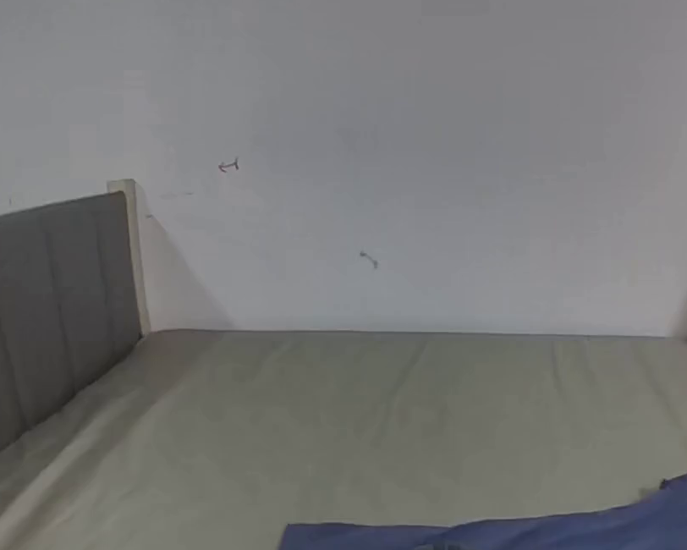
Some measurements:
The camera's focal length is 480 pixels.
How far does the spot at pixel x=250, y=248 lie from the point of view of this shot? (in m)

1.159

What's the camera depth reading for the spot at pixel x=155, y=226? (in m)

1.178

What's the distance from my viewpoint to the spot at pixel x=686, y=217? (in m)

0.985

Tell me which of the spot at pixel x=276, y=486 and the spot at pixel x=513, y=184 sits nearer to the lens.

spot at pixel x=276, y=486

Depth estimate for the spot at pixel x=660, y=99, please. (in m)

0.936

Depth to the spot at pixel x=634, y=295, please. (in m)

1.050

